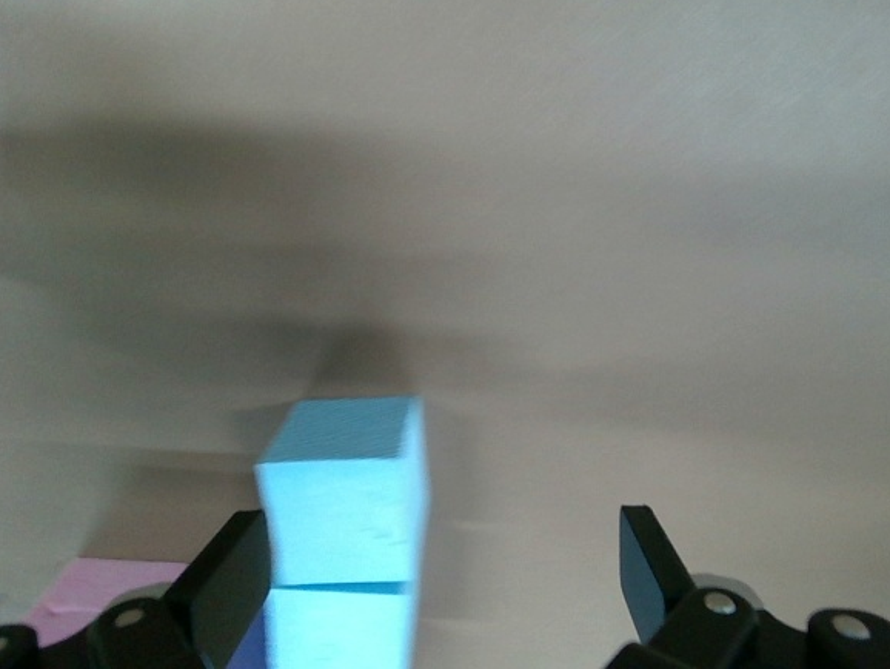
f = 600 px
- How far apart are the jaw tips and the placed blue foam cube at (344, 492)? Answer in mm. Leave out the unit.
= 93
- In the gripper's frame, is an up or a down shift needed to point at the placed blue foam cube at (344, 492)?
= down
